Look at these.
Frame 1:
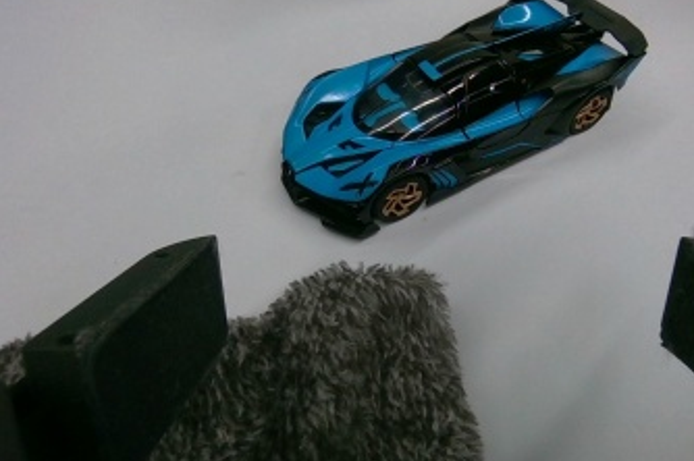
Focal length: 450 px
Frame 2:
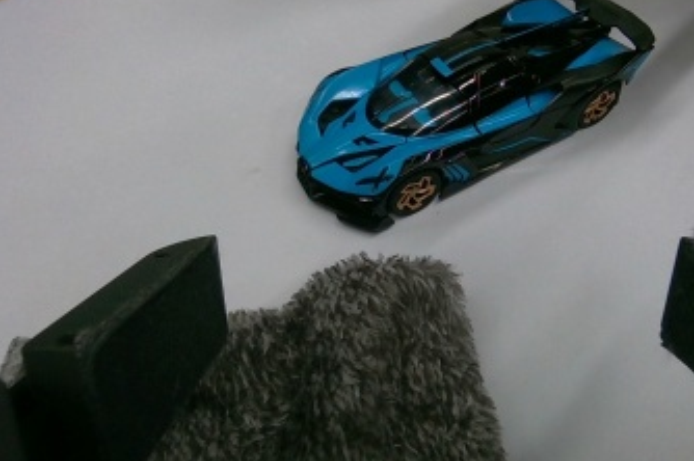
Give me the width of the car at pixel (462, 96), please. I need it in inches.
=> around 2.3 inches
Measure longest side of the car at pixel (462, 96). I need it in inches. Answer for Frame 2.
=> around 6.2 inches
